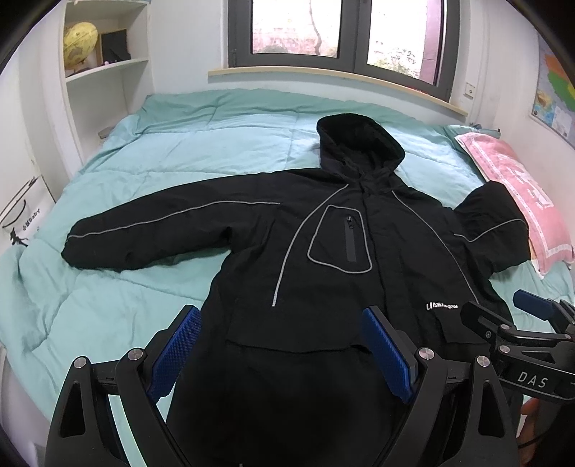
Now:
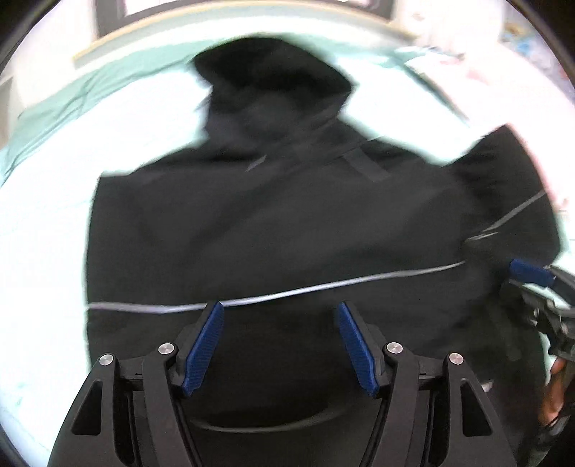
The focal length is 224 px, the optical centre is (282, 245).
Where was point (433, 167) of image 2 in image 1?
[440, 207]
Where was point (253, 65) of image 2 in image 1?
[349, 132]
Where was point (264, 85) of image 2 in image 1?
[353, 146]
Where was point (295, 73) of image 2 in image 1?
[371, 142]
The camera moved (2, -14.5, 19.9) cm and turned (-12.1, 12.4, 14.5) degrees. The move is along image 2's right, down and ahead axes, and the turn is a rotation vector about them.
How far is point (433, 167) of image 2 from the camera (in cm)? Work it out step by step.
In image 1: (440, 207)
Lens distortion: too large to triangulate
Depth ≈ 22.6 cm
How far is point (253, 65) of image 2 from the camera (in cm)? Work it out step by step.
In image 1: (349, 132)
Lens distortion: too large to triangulate
Depth ≈ 25.0 cm
